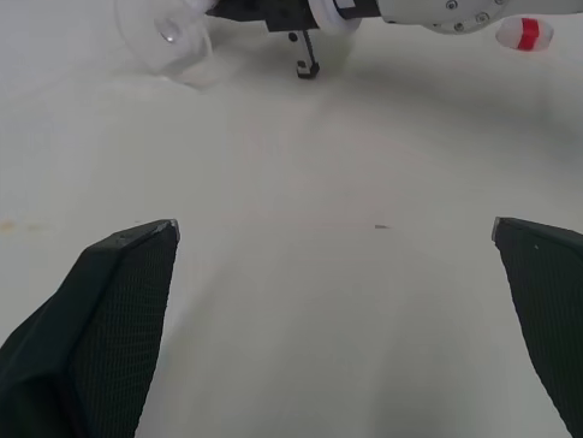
### I want to know how far point [125, 372] is from the camera. Give it in centimetres. Round it.
7

### Work out how far point [572, 400] is from the camera's viewpoint. Give it in centimetres. Round it.
8

### Where along the depth axis is point [244, 98], counting from the camera (centimetres)? Round it.
29

### Report the point-to-point distance between point [244, 98] and point [268, 413]. Give it in centimetres. Round it.
19

### Is the gap between the camera and point [160, 260] smaller than 4 centimetres? Reply YES or NO.
NO

